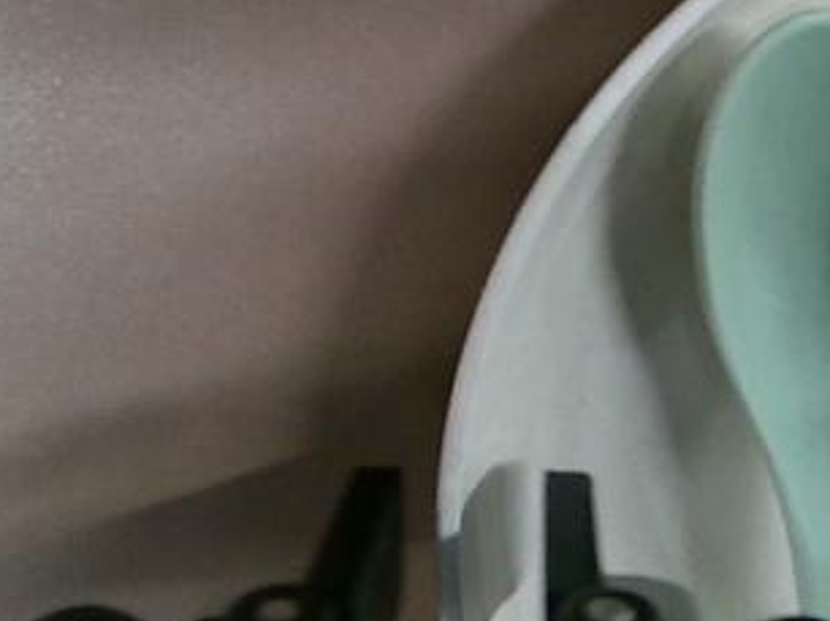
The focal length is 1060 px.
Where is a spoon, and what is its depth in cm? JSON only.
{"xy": [804, 147], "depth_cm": 15.6}
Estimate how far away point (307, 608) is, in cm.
11.9
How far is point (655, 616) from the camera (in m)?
0.118
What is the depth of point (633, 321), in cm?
16.3
